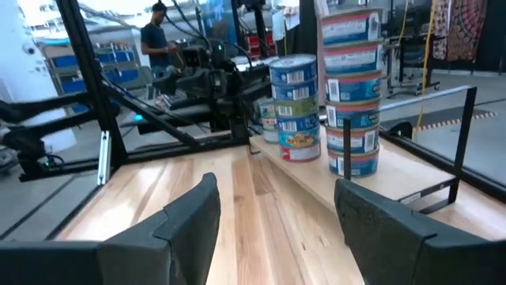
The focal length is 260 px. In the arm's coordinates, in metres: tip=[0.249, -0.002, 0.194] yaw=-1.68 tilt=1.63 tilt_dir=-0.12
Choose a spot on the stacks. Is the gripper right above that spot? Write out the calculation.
Stacks: pixel (353, 87)
Spot straight below the gripper: below the picture
Gap right in the picture ≈ 0.126 m
Gap up in the picture ≈ 0.275 m
Picture right, in the arm's axes = (cos(yaw), sin(yaw)) = (cos(-1.68), sin(-1.68)) = (-0.109, -0.994)
Picture up, in the arm's axes = (-sin(yaw), cos(yaw)) = (0.994, -0.109)
Move = gap right × picture right + gap up × picture up = 0.126 × (-0.109, -0.994) + 0.275 × (0.994, -0.109) = (0.260, -0.155) m
New position = tip + move = (0.249, -0.002) + (0.260, -0.155) = (0.509, -0.157) m
Length of the move = √(0.260² + (-0.155)²) = 0.303 m
Lined up (within 0.02 m)? 0.303 ≥ 0.02, so no
